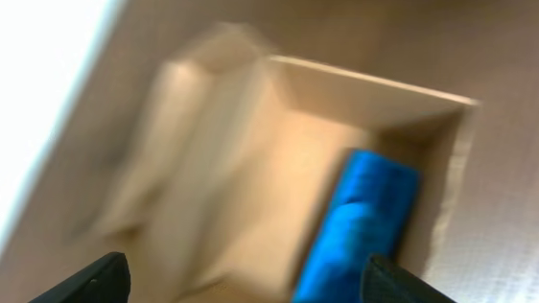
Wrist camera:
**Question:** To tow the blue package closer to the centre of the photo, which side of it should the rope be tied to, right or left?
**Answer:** left

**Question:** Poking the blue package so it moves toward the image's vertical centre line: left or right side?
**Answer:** right

